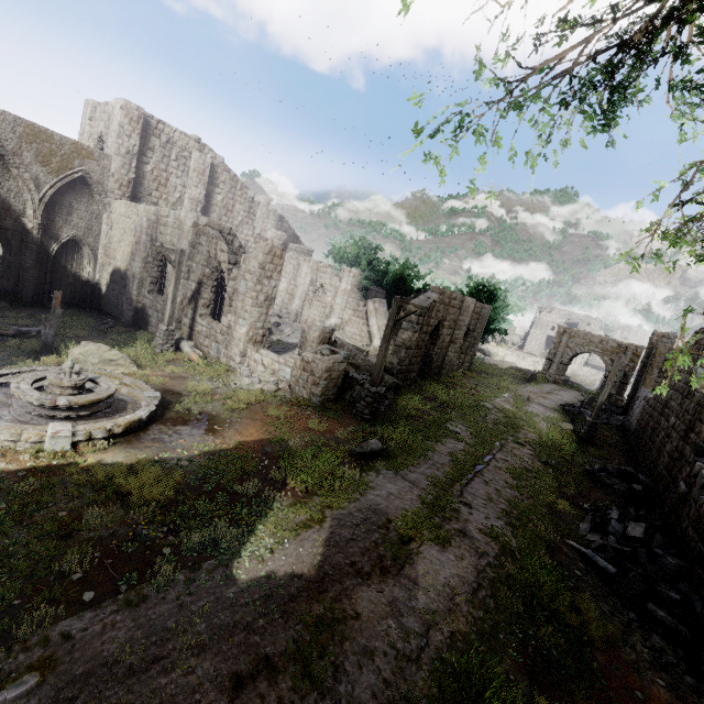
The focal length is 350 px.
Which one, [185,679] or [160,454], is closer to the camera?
[185,679]

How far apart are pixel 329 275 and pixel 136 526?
26976 millimetres

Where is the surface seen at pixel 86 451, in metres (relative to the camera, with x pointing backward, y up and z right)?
(-7.55, -2.14, -5.70)

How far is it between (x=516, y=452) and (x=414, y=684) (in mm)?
10954

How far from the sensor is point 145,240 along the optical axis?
20375 mm

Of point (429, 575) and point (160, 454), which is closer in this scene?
point (429, 575)

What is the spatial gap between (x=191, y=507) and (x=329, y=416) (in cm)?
653

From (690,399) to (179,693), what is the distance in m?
16.9

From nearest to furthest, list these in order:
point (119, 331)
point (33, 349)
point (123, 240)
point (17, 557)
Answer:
1. point (17, 557)
2. point (33, 349)
3. point (119, 331)
4. point (123, 240)

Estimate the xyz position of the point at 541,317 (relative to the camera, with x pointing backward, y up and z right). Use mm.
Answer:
(-73375, 7223, 39554)

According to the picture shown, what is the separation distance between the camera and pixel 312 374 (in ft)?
44.2

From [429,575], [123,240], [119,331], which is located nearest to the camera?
[429,575]

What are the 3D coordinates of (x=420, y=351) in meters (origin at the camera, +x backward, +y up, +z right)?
(-20.86, 0.03, 4.07)

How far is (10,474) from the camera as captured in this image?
21.3ft

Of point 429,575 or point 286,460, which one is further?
point 286,460

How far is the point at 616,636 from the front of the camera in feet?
21.2

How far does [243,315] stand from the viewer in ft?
51.3

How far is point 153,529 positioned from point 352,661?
3.84 m

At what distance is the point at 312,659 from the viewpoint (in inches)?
185

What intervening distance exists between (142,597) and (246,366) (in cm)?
1039

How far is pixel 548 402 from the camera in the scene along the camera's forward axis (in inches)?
1023

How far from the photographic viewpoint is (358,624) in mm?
5320

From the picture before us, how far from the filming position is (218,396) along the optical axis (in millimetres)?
12164
